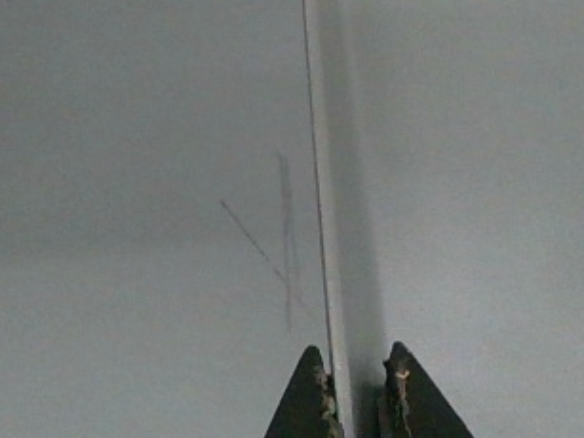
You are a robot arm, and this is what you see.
- Estimate depth: the spot at pixel (497, 305). I need it in cm.
- 11.1 cm
- Distance between the tray at pixel (579, 208) and the spot at pixel (497, 305) please
I need it in cm.
- 2.2 cm
- nearer the camera? the spot at pixel (343, 385) or the tray at pixel (579, 208)
- the spot at pixel (343, 385)
- What's the camera's distance to the spot at pixel (339, 2) in cm?
- 14.6 cm
- Give me the depth of the spot at pixel (567, 259). I need it in cm.
- 11.5 cm
- So how far away from us is the spot at pixel (489, 381) in this picture in cm?
- 10.5 cm
- does the spot at pixel (366, 195) sit further than 5 cm away from the lens
- yes
- What depth does the camera see the spot at pixel (575, 254) at in cm?
- 11.6 cm
